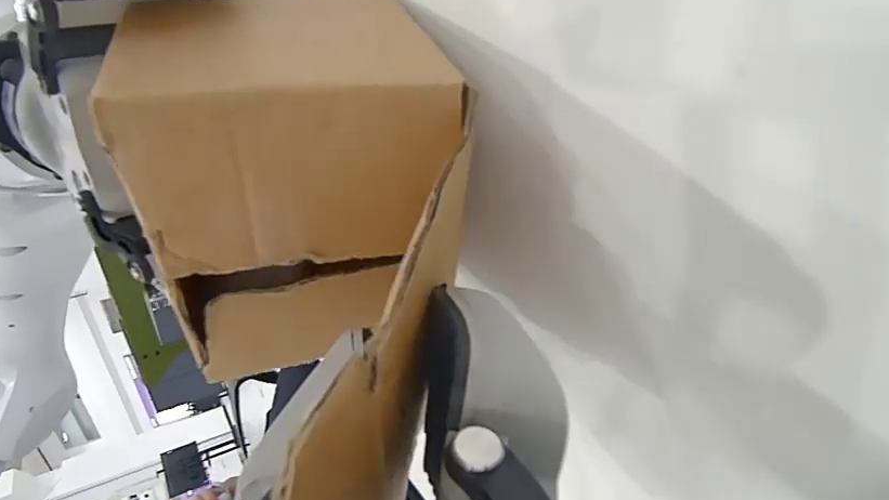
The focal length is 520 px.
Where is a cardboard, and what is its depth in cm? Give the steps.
Position in the image: (278, 137)
Edges: (139, 217), (461, 77)
Size in the image = sqrt((461 - 139)^2 + (217 - 77)^2) = 351 px
Actual size: about 8.3 cm
Distance from the camera = focal length * actual size / size in the image = 520 * 8.3 / 351 = 12.3 cm
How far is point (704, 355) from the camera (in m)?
0.104
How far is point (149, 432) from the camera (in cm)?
600.7
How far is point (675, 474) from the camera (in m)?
0.122
